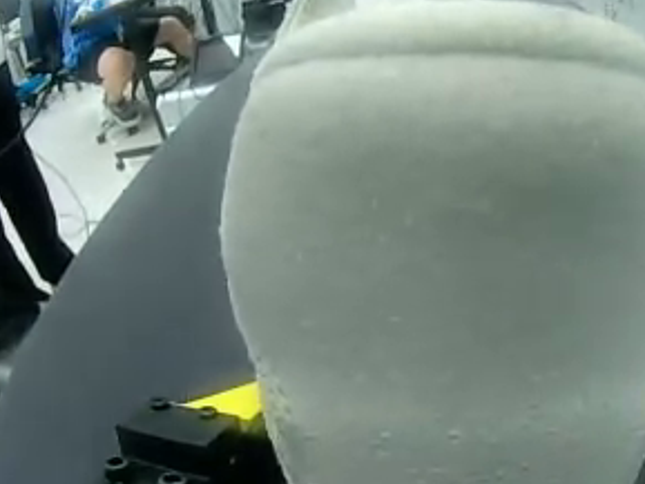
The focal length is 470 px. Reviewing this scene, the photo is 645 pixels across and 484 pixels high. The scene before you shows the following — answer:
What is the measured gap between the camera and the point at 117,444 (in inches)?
5.85

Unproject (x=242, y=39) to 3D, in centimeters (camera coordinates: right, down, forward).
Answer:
(-37.7, -82.2, 183.5)

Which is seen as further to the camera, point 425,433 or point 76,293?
point 76,293

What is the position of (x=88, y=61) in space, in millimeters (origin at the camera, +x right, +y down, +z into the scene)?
(-1319, -890, 2174)

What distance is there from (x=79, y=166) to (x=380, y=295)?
272.7cm

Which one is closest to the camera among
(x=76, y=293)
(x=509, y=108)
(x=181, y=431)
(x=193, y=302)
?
(x=509, y=108)

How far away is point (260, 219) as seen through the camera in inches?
2.47

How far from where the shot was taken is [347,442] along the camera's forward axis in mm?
68

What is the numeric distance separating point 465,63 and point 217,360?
14.7 cm

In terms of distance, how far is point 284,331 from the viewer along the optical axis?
0.066 meters

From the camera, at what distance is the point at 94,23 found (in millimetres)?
1698

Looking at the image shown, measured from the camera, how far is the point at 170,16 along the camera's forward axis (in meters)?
2.356

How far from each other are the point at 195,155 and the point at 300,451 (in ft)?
0.863

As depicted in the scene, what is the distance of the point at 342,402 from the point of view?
6.6 cm

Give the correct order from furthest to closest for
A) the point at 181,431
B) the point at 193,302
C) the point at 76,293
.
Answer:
the point at 76,293
the point at 193,302
the point at 181,431

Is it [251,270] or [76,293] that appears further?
[76,293]

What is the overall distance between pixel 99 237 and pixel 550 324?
0.258 meters

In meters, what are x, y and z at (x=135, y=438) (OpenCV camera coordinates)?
(-0.036, 0.034, 0.075)

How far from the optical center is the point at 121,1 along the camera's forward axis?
1678 millimetres

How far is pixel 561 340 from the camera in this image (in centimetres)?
5.5
